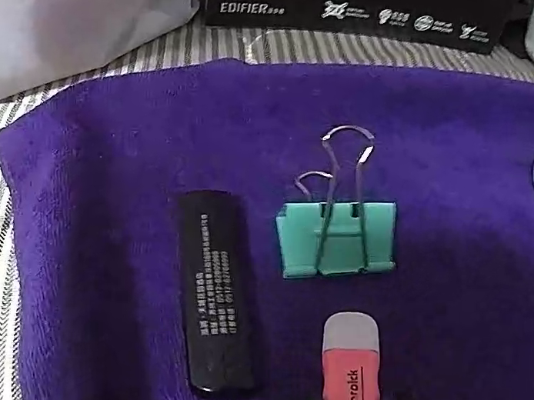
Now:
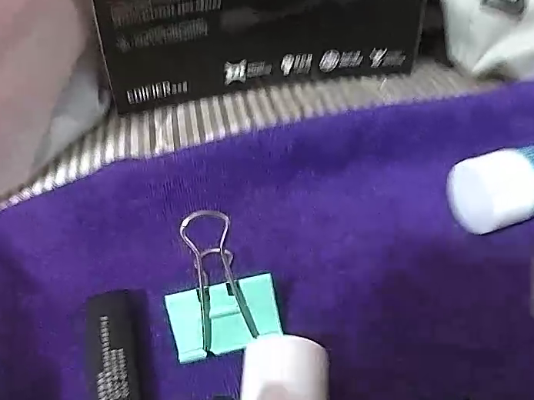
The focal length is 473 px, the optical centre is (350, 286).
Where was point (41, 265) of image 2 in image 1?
[131, 147]
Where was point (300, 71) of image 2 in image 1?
[394, 26]
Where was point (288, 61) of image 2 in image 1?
[386, 13]
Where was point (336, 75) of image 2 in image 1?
[424, 38]
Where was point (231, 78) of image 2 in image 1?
[329, 13]
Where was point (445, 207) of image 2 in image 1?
[527, 180]
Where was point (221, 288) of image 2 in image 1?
[346, 207]
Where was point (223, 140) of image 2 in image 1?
[345, 66]
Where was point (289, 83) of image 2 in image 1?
[378, 34]
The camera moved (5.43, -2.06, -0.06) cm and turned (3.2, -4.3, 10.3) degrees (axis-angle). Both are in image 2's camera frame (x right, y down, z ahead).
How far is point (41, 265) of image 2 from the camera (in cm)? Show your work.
Match in image 1: (131, 147)
Lens distortion: too large to triangulate
Depth ≈ 17.6 cm
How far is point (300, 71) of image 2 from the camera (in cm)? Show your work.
Match in image 1: (394, 26)
Lens distortion: too large to triangulate
Depth ≈ 29.4 cm
